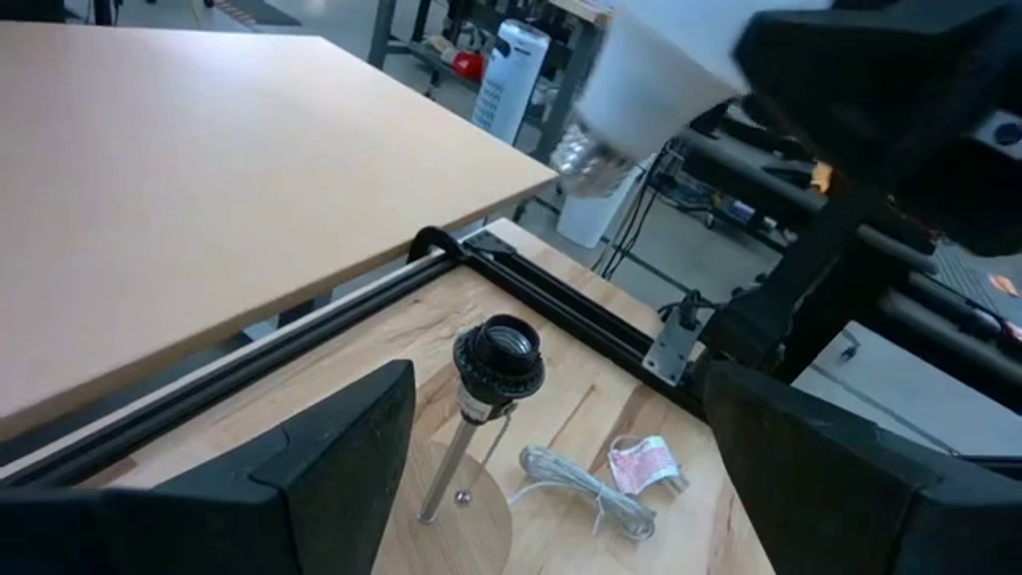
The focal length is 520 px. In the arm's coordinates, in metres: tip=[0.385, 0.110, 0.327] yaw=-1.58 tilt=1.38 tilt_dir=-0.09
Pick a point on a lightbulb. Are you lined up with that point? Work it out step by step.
Lightbulb: at (655, 88)
Where the gripper would land, going straight down: below the picture
Error right in the picture: about 0.012 m
Error up in the picture: about 0.076 m
Picture right, in the arm's axes = (cos(yaw), sin(yaw)) = (cos(-1.58), sin(-1.58)) = (-0.009, -1.000)
Picture up, in the arm's axes = (-sin(yaw), cos(yaw)) = (1.000, -0.009)
Move = error right * picture right + error up * picture up = 0.012 * (-0.009, -1.000) + 0.076 * (1.000, -0.009) = (0.076, -0.013) m
Target = tip + move = (0.385, 0.110) + (0.076, -0.013) = (0.461, 0.097) m
Length of the move = sqrt(0.076^2 + (-0.013)^2) = 0.077 m
Lined up (within 0.02 m)? 0.077 >= 0.02, so no
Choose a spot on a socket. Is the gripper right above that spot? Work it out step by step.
Socket: at (499, 355)
Where the gripper would land, going straight down: below the picture
Error right in the picture: about 0.020 m
Error up in the picture: about 0.134 m
Picture right, in the arm's axes = (cos(yaw), sin(yaw)) = (cos(-1.58), sin(-1.58)) = (-0.009, -1.000)
Picture up, in the arm's axes = (-sin(yaw), cos(yaw)) = (1.000, -0.009)
Move = error right * picture right + error up * picture up = 0.020 * (-0.009, -1.000) + 0.134 * (1.000, -0.009) = (0.134, -0.021) m
Target = tip + move = (0.385, 0.110) + (0.134, -0.021) = (0.519, 0.089) m
Length of the move = sqrt(0.134^2 + (-0.021)^2) = 0.136 m
Lined up (within 0.02 m)? 0.136 >= 0.02, so no
